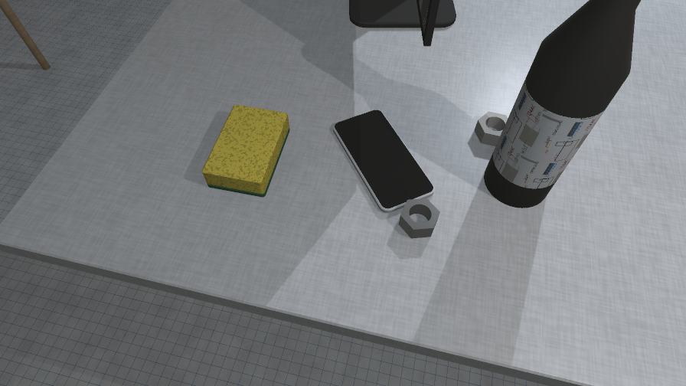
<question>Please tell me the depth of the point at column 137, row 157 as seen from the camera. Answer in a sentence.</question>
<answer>The range from the camera to the point at column 137, row 157 is 565 mm.</answer>
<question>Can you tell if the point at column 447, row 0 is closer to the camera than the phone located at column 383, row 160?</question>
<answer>no</answer>
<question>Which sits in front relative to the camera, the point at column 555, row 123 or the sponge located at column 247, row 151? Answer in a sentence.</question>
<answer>In the depth comparison of the point at column 555, row 123 and the sponge located at column 247, row 151, the closer one is the point at column 555, row 123.</answer>
